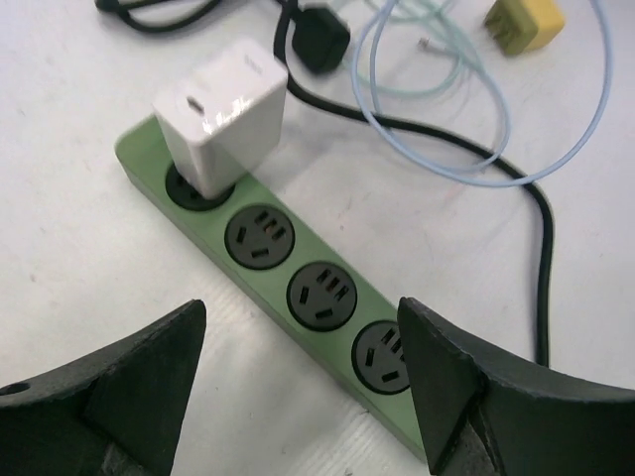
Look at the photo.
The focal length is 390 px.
Once the picture is given a quarter turn to the right, is the yellow-looking adapter positioned lower or higher than the socket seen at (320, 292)?
lower

With x increasing to the right across the image, is the x-coordinate of the socket less than that of the yellow-looking adapter?
yes

Would the camera flash's light be stronger by the time it reached the yellow-looking adapter than at the socket?
no

Is the claim 'the yellow-looking adapter is nearer the camera than the socket' false?
yes

